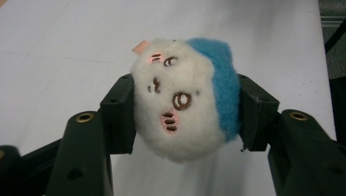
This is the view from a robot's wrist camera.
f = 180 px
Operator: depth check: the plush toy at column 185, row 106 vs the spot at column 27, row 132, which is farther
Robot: spot at column 27, row 132
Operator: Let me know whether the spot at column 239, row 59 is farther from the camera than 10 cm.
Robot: Yes
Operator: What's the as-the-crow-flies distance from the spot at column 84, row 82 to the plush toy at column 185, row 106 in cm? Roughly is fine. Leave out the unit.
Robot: 16
